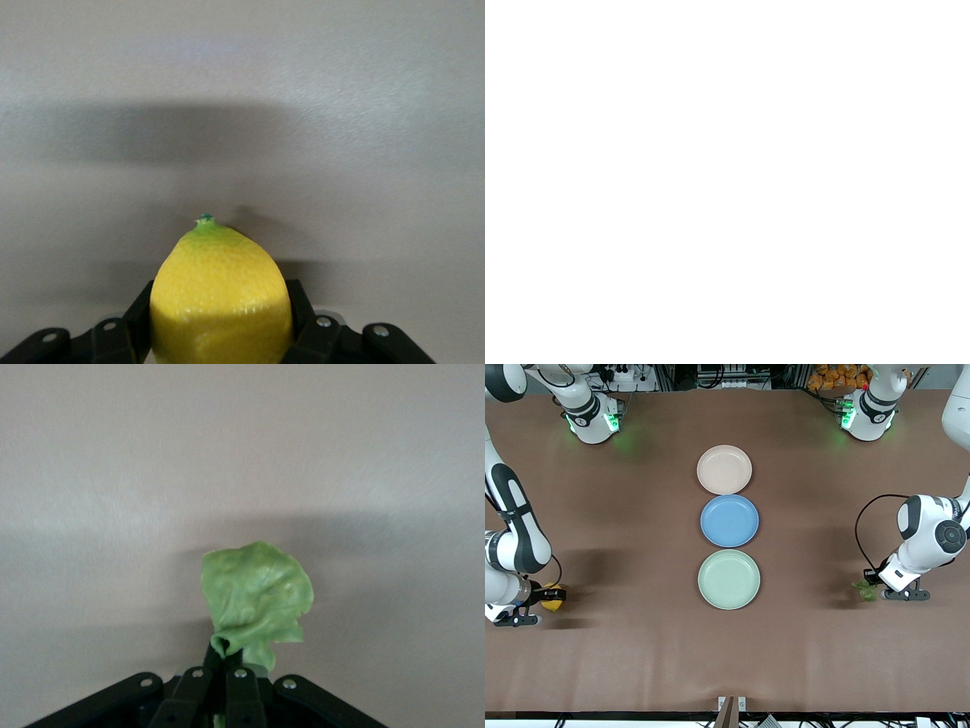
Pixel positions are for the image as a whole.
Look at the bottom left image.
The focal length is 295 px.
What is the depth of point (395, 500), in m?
0.198
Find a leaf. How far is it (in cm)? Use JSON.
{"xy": [257, 601], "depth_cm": 13.1}
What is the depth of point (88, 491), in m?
0.183
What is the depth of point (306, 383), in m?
0.187
